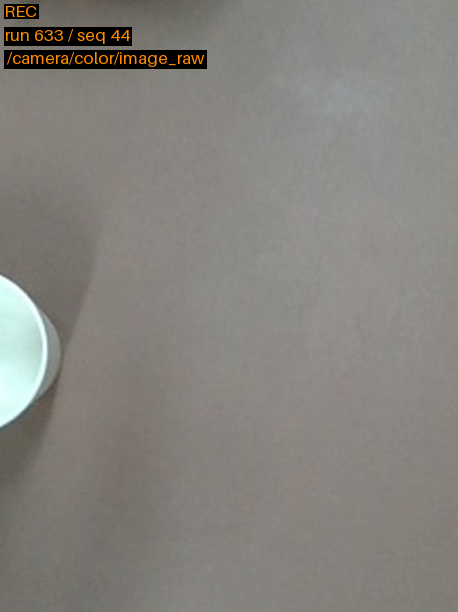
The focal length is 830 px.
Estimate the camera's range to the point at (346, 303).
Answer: 0.462 metres
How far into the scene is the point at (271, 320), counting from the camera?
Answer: 0.461 metres
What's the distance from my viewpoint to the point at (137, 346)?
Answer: 0.461 metres
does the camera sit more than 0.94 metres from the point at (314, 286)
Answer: No
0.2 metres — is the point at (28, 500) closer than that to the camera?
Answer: No
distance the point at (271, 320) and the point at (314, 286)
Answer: 0.030 metres
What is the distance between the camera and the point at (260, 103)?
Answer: 0.470 metres
